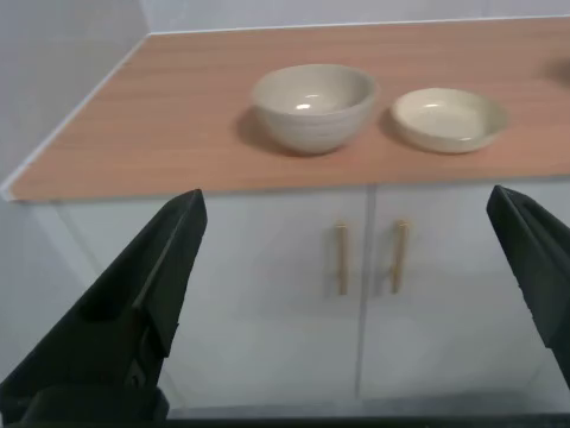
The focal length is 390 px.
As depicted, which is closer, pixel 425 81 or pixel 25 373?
pixel 25 373

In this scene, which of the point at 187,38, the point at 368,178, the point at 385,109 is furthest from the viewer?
the point at 187,38

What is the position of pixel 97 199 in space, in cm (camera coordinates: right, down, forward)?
(-21.8, -1.7, 47.5)

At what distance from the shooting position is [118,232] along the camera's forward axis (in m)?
0.508

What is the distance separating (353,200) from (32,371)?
1.351 feet

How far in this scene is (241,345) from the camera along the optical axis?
691 millimetres

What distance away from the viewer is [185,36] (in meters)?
0.807

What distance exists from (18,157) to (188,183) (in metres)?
0.206

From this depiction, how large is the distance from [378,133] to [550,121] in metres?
0.247

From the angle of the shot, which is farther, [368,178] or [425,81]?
[425,81]

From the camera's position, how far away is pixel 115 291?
0.087 m

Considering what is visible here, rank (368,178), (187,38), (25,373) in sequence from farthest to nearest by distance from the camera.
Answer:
(187,38) > (368,178) > (25,373)

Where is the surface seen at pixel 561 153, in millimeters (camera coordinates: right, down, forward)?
(337, -74, 442)

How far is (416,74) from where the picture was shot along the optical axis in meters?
0.622

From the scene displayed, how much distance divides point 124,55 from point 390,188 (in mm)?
571

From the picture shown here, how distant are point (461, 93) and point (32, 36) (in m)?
0.554

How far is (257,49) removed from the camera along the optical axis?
2.406ft

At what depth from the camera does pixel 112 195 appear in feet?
1.508

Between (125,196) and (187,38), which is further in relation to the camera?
(187,38)

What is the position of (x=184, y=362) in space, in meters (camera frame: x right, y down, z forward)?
(-0.186, 0.276, 0.739)

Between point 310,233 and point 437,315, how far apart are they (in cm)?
28.1

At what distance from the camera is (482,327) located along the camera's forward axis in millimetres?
625

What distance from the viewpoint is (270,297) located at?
0.596 metres
